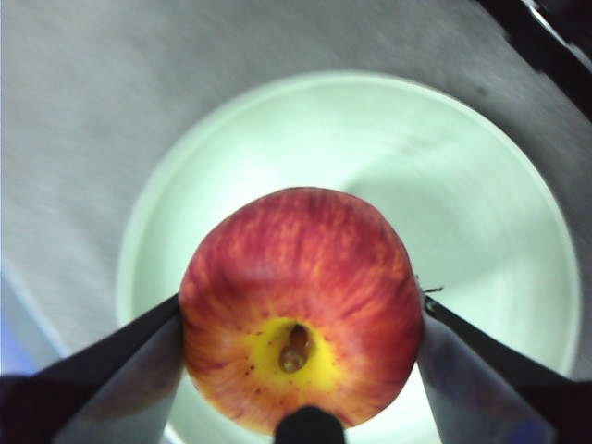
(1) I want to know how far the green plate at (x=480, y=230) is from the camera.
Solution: ~0.190 m
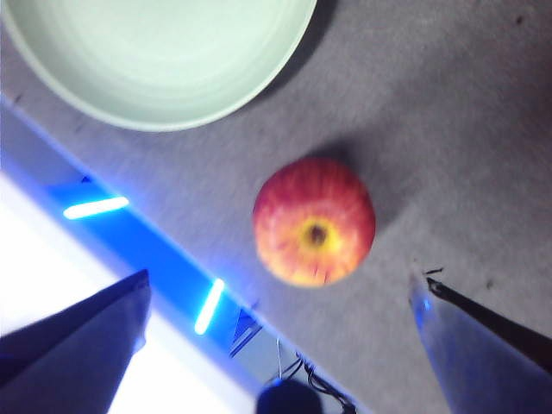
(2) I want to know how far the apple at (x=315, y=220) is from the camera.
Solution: ~0.207 m
